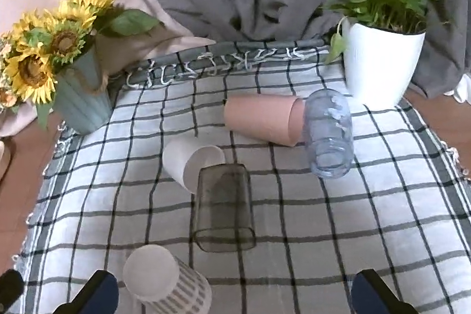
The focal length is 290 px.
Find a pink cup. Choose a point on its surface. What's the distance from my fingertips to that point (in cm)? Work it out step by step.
Where the fingertips would meet: at (236, 269), depth ~ 12.9 cm
Pink cup: at (263, 118), depth ~ 38.9 cm
Forward = object depth - fingertip depth = 38.9 - 12.9 = 26.0 cm
Right of the fingertips ~ 3.9 cm
Down from the fingertips ~ -13.5 cm
Total distance = sqrt(forward**2 + right**2 + down**2) = sqrt(26.0**2 + 3.9**2 + (-13.5)**2) = 29.6 cm
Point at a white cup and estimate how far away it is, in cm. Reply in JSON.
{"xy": [190, 160], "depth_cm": 34.7}
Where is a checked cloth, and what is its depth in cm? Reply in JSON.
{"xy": [301, 266], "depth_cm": 31.3}
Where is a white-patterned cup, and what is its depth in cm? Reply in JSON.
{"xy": [169, 289], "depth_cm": 23.2}
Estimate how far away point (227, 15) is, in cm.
48.6
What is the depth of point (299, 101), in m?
0.385
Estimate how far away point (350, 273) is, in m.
0.297
